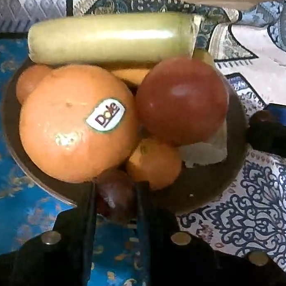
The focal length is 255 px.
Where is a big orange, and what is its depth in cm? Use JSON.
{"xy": [75, 123], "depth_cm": 11.6}
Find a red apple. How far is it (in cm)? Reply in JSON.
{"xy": [182, 98], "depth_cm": 11.8}
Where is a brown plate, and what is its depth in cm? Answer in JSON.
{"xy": [208, 190], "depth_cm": 14.9}
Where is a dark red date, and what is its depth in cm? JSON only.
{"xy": [117, 193], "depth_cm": 11.2}
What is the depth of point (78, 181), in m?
0.131
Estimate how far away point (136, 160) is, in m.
0.141
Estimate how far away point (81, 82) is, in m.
0.124
